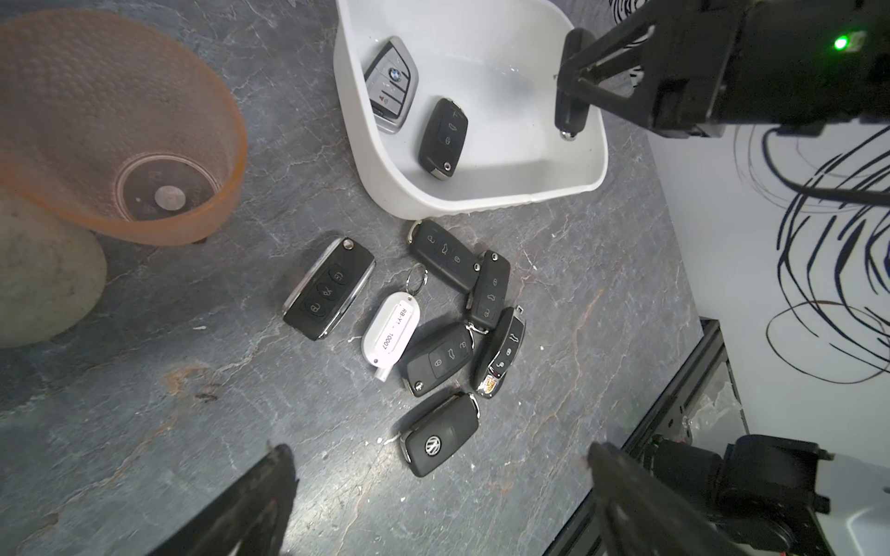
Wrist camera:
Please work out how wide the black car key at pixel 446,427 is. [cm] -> Somewhere near 3.5 centimetres.
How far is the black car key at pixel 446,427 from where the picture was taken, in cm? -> I'd say 23.3 centimetres.
